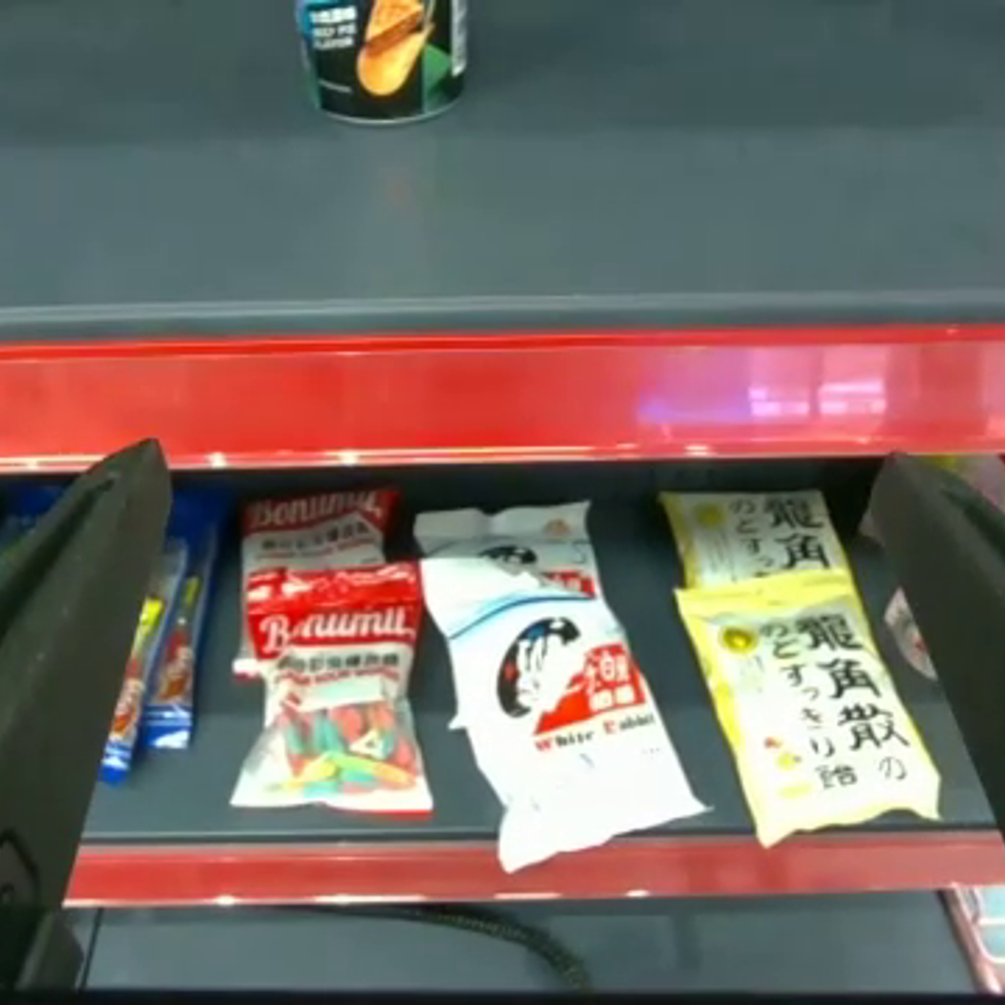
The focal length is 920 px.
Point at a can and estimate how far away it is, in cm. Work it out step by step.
Location: (383, 43)
Opposite edges: (308, 61), (464, 61)
Apparent size = 464 − 308 = 156 px
True size ≈ 5.4 cm
Depth = focal length × true size / apparent size = 920 × 5.4 / 156 = 31.8 cm
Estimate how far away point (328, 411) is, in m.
0.25
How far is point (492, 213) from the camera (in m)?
0.27
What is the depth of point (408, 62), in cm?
30.7
